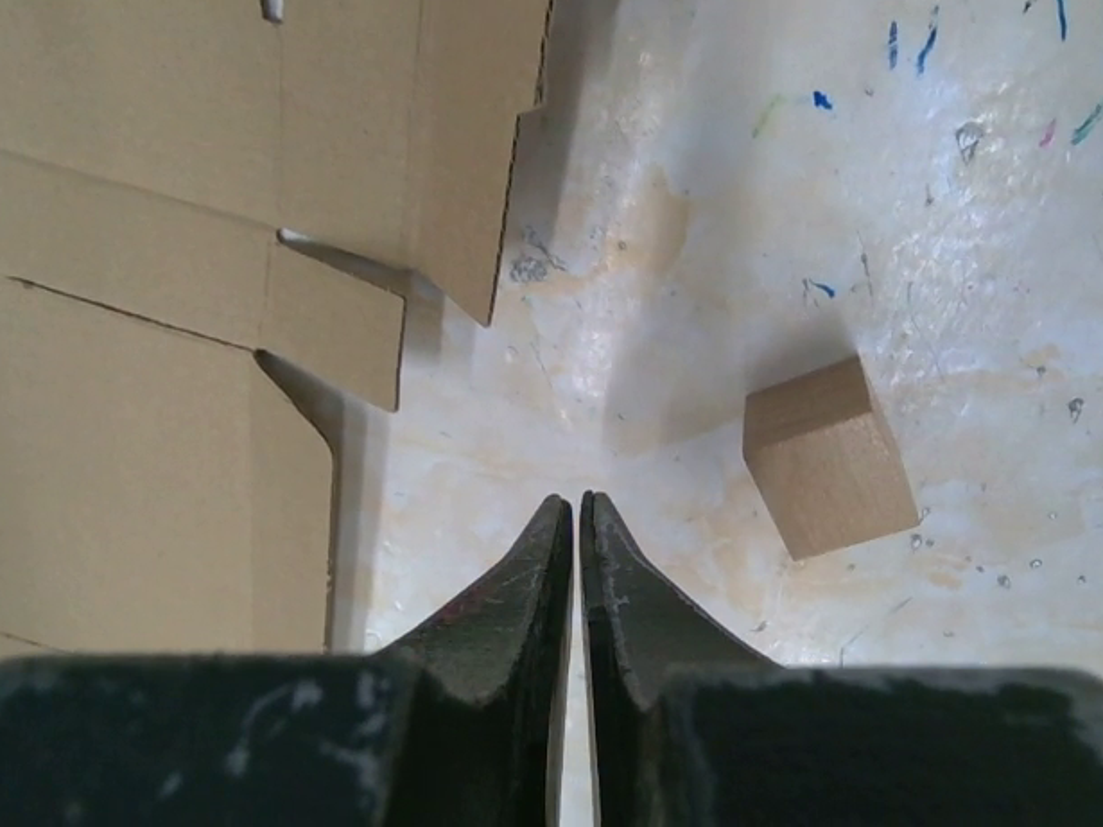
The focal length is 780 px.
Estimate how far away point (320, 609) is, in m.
0.212
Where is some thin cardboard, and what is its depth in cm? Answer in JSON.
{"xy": [92, 126], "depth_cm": 16.4}
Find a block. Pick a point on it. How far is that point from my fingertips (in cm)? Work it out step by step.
Where the fingertips would meet: pixel (577, 508), depth ≈ 14.9 cm
Block: pixel (822, 449), depth ≈ 13.6 cm
Forward = object depth − fingertip depth = 13.6 − 14.9 = -1.3 cm
Right of the fingertips ≈ 4.3 cm
Down from the fingertips ≈ -1.2 cm
Straight-line distance = √(forward² + right² + down²) = √((-1.3)² + 4.3² + (-1.2)²) = 4.6 cm
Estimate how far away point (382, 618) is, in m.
0.211
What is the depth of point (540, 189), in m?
0.151
